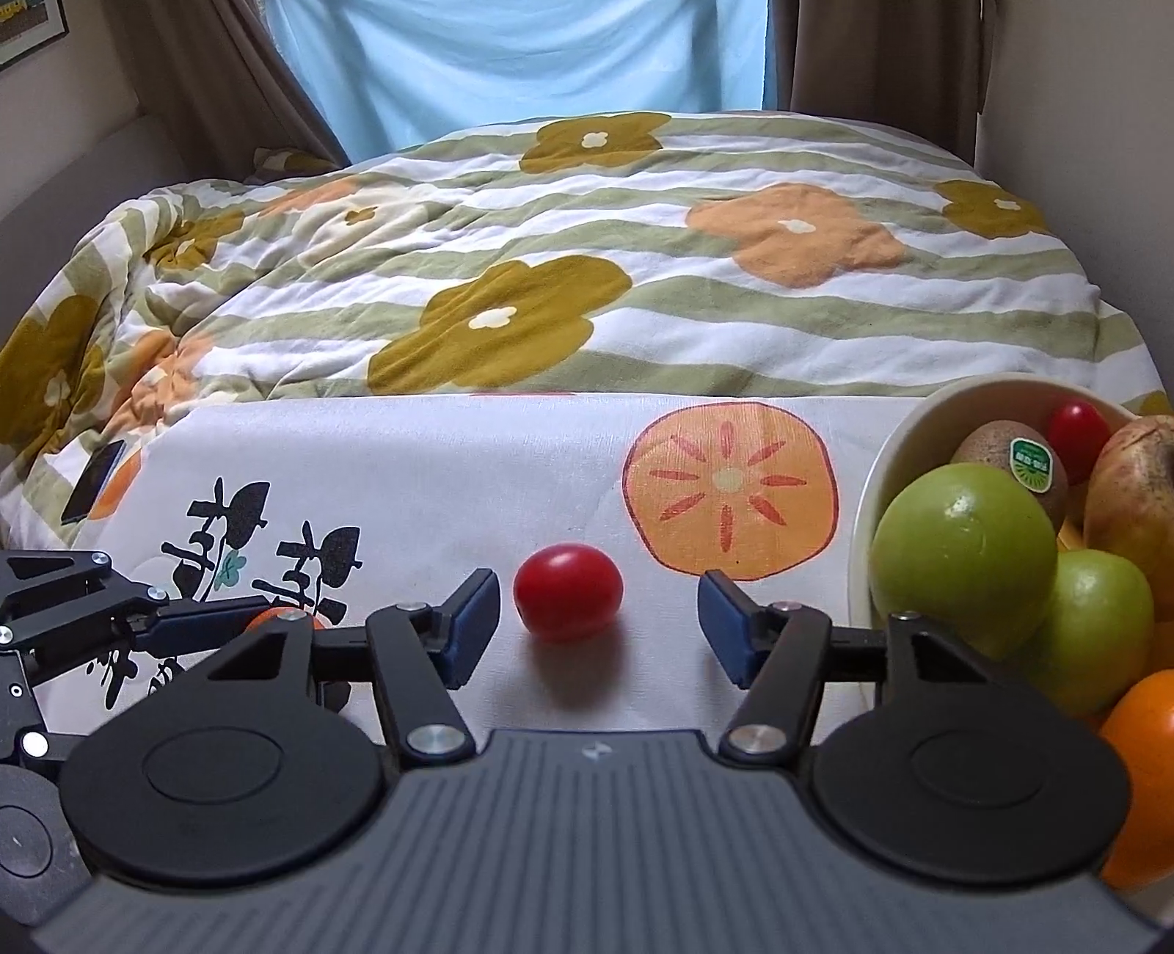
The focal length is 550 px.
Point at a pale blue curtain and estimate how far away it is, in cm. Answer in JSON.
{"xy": [513, 58], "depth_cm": 111.4}
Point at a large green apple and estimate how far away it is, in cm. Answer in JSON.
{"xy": [964, 547], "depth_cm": 10.6}
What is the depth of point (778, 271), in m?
0.586
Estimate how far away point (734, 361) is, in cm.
49.3
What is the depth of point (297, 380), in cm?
60.5
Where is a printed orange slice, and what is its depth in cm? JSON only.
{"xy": [728, 489], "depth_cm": 19.9}
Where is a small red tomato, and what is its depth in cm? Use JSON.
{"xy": [566, 591], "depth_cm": 15.8}
